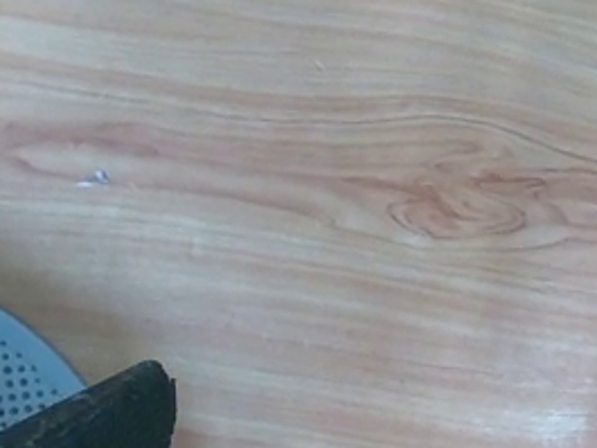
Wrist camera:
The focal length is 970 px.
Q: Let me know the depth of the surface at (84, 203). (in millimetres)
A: 341 millimetres
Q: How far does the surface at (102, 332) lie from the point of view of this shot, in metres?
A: 0.343 metres
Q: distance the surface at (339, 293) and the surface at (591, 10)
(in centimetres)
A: 12.8 centimetres
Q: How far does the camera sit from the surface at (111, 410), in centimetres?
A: 13.1 centimetres
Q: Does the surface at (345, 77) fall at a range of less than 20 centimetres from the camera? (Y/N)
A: N
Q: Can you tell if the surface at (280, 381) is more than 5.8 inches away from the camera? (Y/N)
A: Y
